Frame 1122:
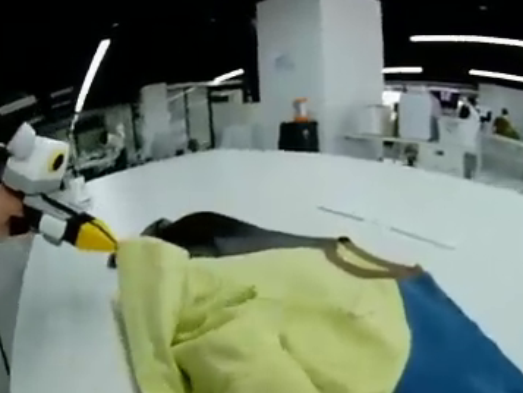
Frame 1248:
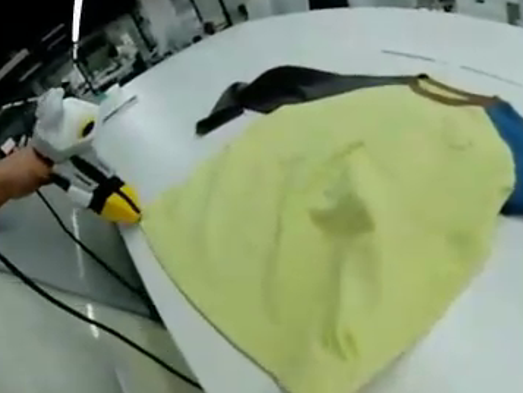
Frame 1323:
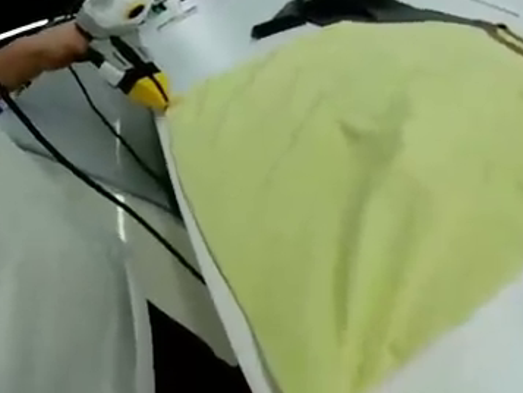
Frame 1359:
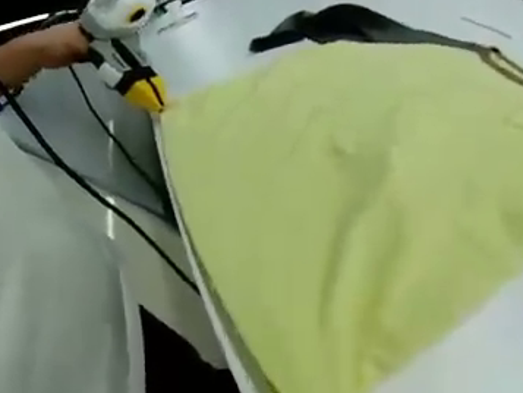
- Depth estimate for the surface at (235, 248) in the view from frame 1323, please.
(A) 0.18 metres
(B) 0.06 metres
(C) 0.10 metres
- (A) 0.18 metres
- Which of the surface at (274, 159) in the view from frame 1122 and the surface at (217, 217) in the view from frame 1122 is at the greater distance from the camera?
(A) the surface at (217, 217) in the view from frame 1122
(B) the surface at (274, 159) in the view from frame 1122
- (B) the surface at (274, 159) in the view from frame 1122
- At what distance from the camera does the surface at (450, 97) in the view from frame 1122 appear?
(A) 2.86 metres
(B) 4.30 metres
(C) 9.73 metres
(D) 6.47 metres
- (B) 4.30 metres
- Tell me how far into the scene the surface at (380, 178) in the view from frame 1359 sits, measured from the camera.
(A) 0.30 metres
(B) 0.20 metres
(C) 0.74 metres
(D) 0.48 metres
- (B) 0.20 metres
